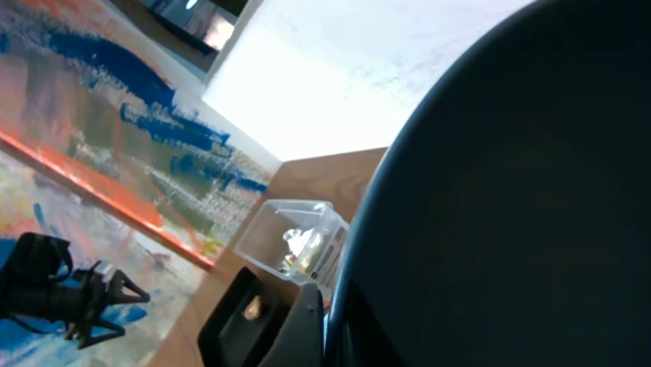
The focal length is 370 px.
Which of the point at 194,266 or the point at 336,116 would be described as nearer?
the point at 336,116

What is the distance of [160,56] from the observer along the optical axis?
114.7 cm

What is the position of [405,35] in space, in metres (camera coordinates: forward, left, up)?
(0.461, -0.102, 0.188)

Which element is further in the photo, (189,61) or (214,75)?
(189,61)

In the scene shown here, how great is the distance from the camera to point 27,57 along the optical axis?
100.7 centimetres

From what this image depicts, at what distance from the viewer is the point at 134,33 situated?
111.5cm

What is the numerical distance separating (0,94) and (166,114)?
1.346 feet

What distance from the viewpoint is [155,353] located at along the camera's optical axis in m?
1.138

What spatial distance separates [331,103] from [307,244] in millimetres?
280

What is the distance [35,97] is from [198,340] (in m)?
0.812

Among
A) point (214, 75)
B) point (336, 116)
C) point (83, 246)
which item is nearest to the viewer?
point (336, 116)

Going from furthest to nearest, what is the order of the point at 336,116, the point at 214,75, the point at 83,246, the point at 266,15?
the point at 83,246, the point at 214,75, the point at 336,116, the point at 266,15

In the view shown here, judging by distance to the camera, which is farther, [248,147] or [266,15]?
[248,147]

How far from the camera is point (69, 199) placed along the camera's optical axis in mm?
1060

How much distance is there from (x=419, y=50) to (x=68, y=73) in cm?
104.2

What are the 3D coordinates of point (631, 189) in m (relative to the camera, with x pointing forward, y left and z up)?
(0.136, -0.116, -0.002)

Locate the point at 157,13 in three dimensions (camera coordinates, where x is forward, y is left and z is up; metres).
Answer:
(1.067, 0.490, 0.499)

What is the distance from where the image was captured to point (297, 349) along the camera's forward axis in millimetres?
62

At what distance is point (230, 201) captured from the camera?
1.252 metres

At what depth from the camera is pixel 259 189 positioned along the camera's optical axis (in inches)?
51.00

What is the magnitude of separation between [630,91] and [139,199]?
48.15 inches

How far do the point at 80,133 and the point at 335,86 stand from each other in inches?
32.69

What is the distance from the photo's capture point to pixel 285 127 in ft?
3.288
